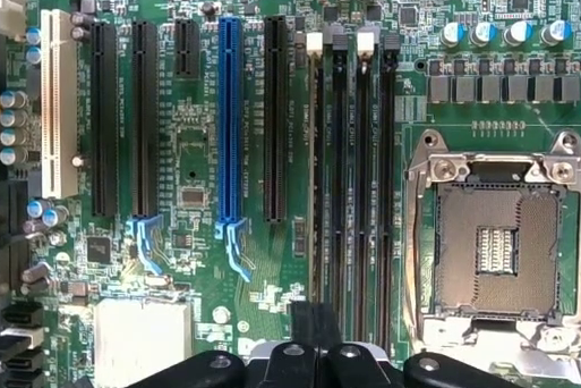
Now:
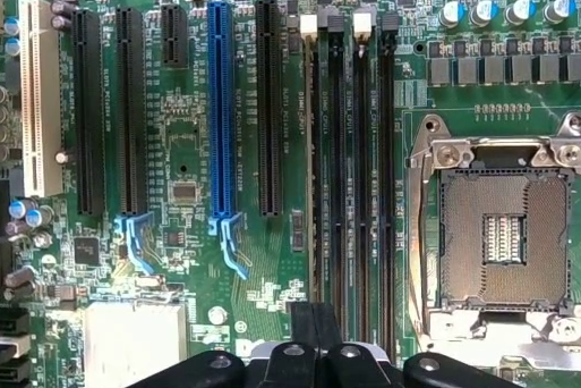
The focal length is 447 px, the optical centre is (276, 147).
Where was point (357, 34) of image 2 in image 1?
[360, 52]
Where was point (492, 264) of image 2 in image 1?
[484, 274]
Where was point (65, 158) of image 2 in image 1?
[81, 161]
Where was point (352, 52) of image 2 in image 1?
[356, 68]
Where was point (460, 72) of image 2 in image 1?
[458, 89]
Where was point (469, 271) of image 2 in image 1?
[462, 280]
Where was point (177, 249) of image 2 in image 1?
[184, 250]
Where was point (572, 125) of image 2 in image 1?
[565, 143]
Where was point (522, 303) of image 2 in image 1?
[513, 312]
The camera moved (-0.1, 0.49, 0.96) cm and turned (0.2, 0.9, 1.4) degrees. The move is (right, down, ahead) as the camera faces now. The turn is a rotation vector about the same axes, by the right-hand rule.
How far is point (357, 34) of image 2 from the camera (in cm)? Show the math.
In image 1: (360, 52)
Lens distortion: small
With the camera's turn undone = (360, 52) rotated by (-0.2, -0.9, -1.4) degrees = (350, 52)
Disparity in y = 52 - 34 = 18 px
Pixels from centre = 52 - 147 = -95 px
Depth = (focal length * move down - pixels from centre * move ahead) / disparity = (447 * 0.49 - (-95) * 0.96) / 18 = (219.03 - (-91.2)) / 18 = 310.23 / 18 = 17.2 cm
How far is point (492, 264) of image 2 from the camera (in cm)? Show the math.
In image 1: (484, 274)
Lens distortion: small
With the camera's turn undone = (484, 274) rotated by (-0.2, -0.9, -1.4) degrees = (479, 270)
Disparity in x = 479 - 492 = -13 px
Pixels from centre = 479 - 276 = 203 px
Depth = (focal length * move right - pixels from centre * move ahead) / disparity = (447 * (-0.1) - 203 * 0.96) / (-13) = (-44.7 - 194.88) / (-13) = -239.58 / (-13) = 18.4 cm
